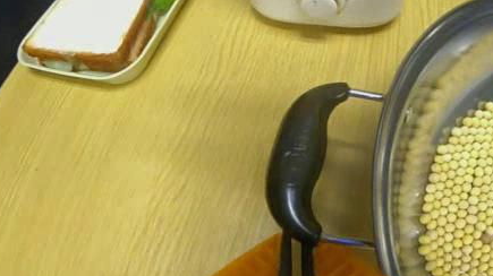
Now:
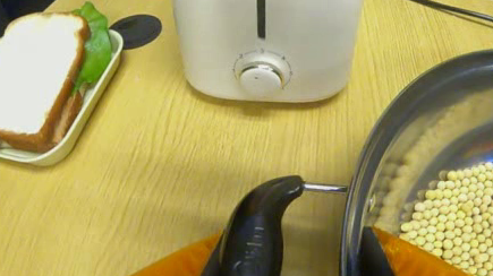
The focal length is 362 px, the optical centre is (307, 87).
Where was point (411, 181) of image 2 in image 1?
[447, 107]
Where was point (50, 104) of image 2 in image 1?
[126, 28]
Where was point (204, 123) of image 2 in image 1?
[266, 44]
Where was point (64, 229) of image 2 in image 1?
[132, 137]
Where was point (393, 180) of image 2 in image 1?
[427, 103]
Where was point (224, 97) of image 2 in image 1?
[286, 21]
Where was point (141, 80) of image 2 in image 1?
[209, 6]
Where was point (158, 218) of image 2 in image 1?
[220, 125]
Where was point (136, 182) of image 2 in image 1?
[203, 95]
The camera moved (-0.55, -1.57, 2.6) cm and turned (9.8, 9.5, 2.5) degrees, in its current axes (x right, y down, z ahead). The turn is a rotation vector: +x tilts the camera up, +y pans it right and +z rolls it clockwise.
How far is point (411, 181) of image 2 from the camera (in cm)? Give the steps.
In image 1: (447, 107)
Lens distortion: too large to triangulate
Estimated depth ~ 19.4 cm
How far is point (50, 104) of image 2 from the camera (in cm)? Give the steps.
In image 1: (126, 28)
Lens distortion: too large to triangulate
Estimated depth ~ 18.4 cm
